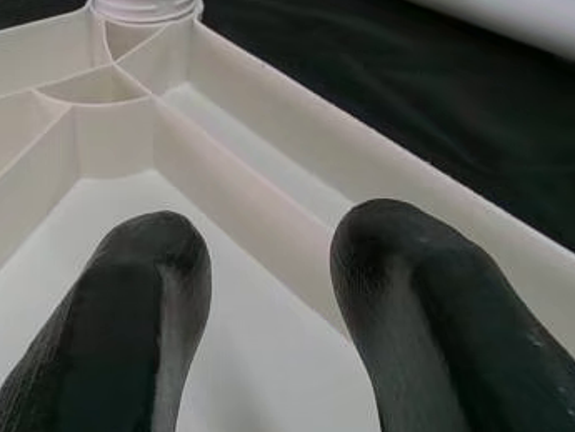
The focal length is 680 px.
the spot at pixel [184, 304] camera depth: 83 millimetres
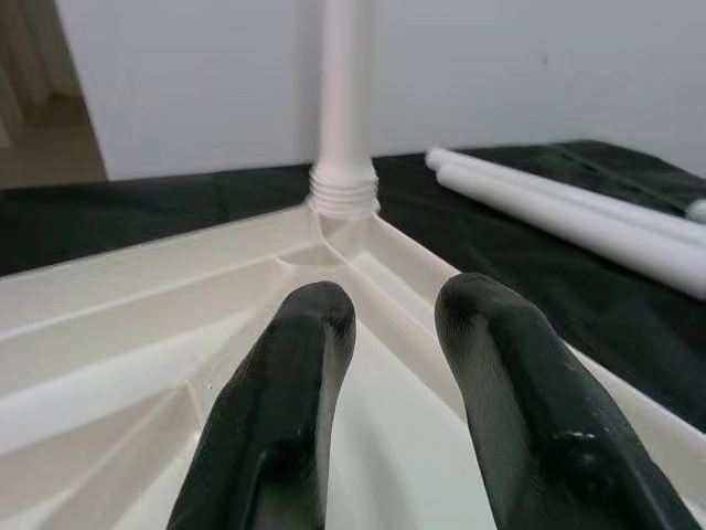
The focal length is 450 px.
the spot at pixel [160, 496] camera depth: 153 millimetres
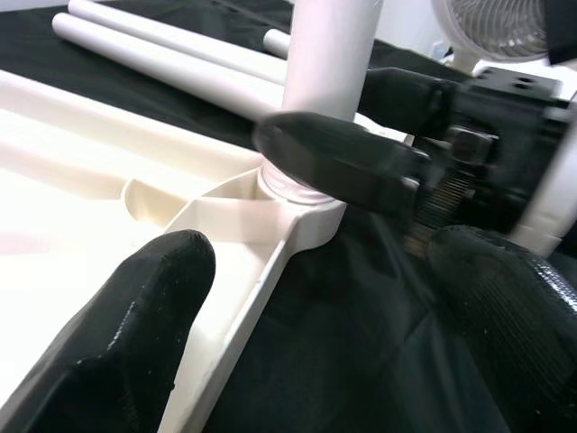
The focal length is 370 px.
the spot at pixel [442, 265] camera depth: 91 millimetres
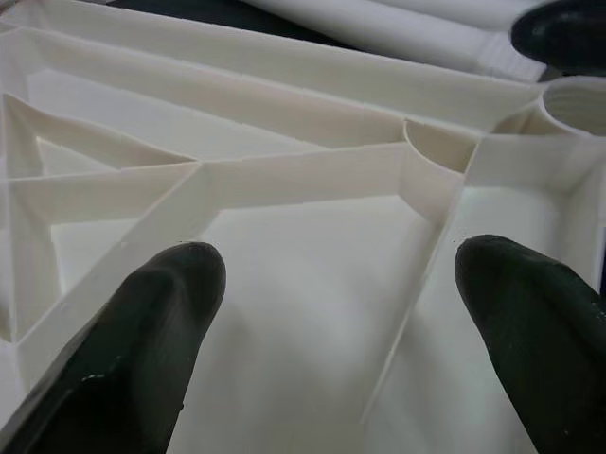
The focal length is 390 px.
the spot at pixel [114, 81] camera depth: 254 millimetres
